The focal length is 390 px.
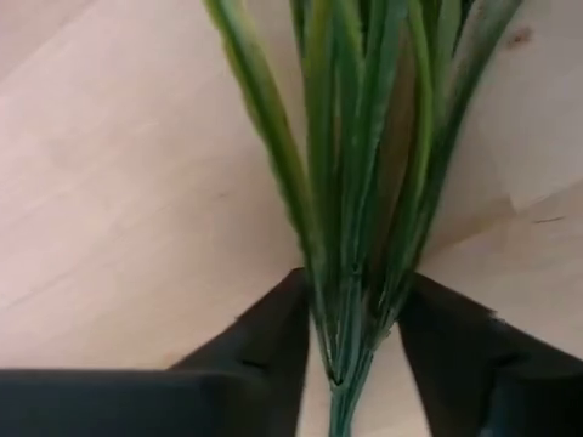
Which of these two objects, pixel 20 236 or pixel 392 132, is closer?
pixel 392 132

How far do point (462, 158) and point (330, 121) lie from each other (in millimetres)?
34

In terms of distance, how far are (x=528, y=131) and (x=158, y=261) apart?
0.102 metres

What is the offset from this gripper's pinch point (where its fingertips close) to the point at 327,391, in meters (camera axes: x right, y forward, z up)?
(-0.005, 0.013, -0.034)

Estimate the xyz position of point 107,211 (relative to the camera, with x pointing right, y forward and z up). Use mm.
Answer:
(-49, 109, 2)

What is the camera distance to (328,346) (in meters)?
0.105

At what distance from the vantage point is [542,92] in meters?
0.088

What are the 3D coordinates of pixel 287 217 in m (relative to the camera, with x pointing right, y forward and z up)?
(-0.001, 0.103, 0.000)

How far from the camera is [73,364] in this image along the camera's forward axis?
5.05 inches

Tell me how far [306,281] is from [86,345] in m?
0.074

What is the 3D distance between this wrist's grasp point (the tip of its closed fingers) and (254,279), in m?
0.027

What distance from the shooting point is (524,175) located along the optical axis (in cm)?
9.4

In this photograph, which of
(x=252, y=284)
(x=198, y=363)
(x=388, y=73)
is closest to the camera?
(x=198, y=363)

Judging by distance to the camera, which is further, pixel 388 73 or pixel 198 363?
pixel 388 73

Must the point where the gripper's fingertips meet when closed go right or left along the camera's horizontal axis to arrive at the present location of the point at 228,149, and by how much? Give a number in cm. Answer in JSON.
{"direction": "left", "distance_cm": 3.2}

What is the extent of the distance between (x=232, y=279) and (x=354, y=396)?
0.049 metres

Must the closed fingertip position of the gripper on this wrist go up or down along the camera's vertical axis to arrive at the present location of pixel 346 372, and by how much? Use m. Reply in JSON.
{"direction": "down", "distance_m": 0.022}

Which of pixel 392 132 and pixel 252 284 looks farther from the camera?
pixel 252 284

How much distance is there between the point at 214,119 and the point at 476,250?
0.076 m

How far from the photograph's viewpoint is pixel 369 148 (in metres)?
0.087

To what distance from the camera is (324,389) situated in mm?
122

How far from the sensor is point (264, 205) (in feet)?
0.340

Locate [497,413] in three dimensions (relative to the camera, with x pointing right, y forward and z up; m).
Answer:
(0.031, 0.056, -0.029)

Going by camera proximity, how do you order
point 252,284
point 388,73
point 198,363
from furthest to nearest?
point 252,284, point 388,73, point 198,363

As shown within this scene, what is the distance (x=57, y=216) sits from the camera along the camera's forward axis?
0.363ft

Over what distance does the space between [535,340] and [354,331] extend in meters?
0.048

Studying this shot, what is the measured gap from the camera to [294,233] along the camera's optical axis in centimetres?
10.5
